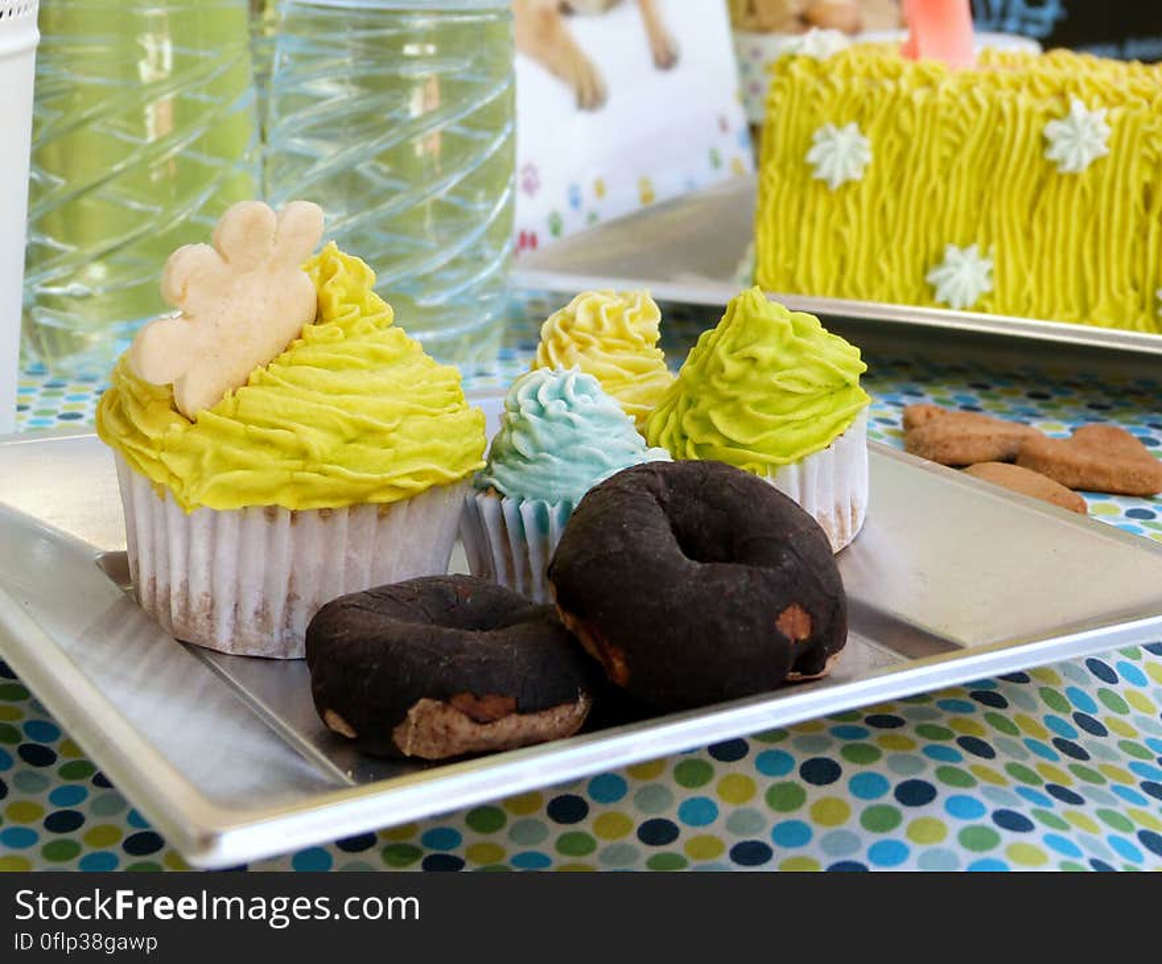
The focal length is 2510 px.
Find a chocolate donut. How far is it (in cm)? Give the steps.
Position in the image: (699, 585)
Endpoints: (559, 546), (847, 625)
Apparent size = sqrt((847 - 559)^2 + (625 - 546)^2) = 299 px
Real size ≈ 5.3 cm
Depth = focal length * real size / apparent size = 2510 * 5.3 / 299 = 44.5 cm
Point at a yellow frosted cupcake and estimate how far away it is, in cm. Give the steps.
Position in the image: (279, 444)
Endpoints: (271, 654), (299, 202)
Apparent size = sqrt((299 - 271)^2 + (654 - 202)^2) = 453 px
Real size ≈ 8.8 cm
Depth = focal length * real size / apparent size = 2510 * 8.8 / 453 = 48.8 cm
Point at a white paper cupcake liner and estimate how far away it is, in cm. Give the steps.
Position in the image: (272, 561)
Endpoints: (132, 575), (454, 540)
Apparent size = sqrt((454 - 132)^2 + (575 - 540)^2) = 324 px
Real size ≈ 6.4 cm
Depth = focal length * real size / apparent size = 2510 * 6.4 / 324 = 49.6 cm
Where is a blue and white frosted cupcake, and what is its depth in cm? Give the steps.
Position in the image: (543, 474)
Endpoints: (487, 577), (596, 379)
Apparent size = sqrt((596 - 487)^2 + (577 - 379)^2) = 226 px
Real size ≈ 4.6 cm
Depth = focal length * real size / apparent size = 2510 * 4.6 / 226 = 51.1 cm
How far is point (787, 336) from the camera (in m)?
0.534
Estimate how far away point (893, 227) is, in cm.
77.1
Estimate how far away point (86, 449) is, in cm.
57.0
